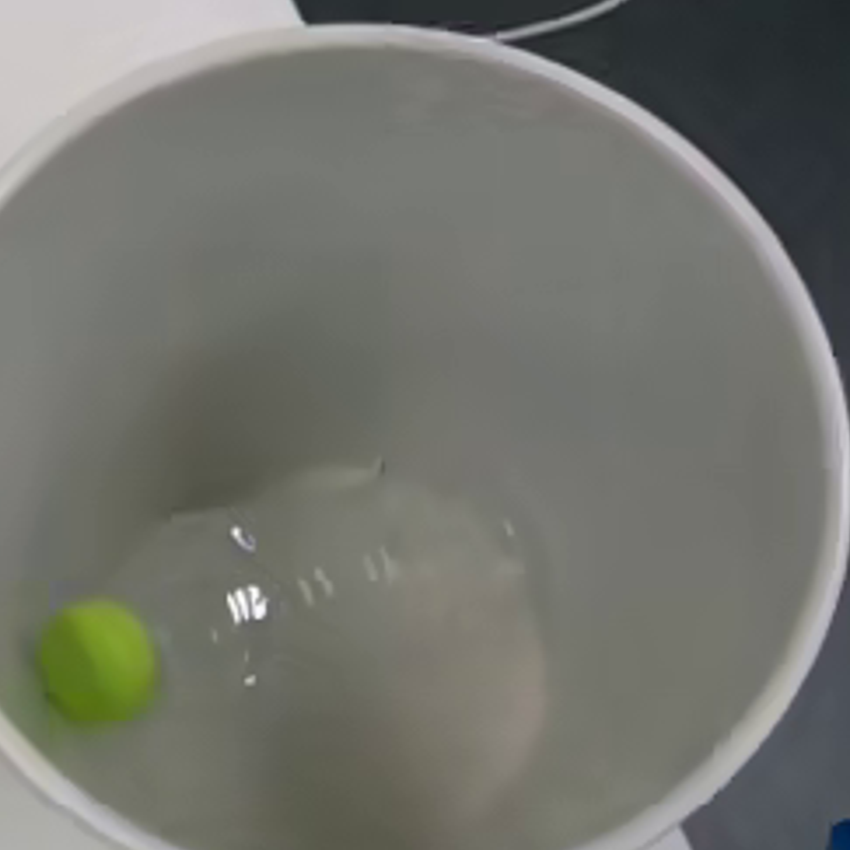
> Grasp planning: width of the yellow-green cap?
Somewhere near 2.9 centimeters.
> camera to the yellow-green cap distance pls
The depth is 33.1 centimeters.
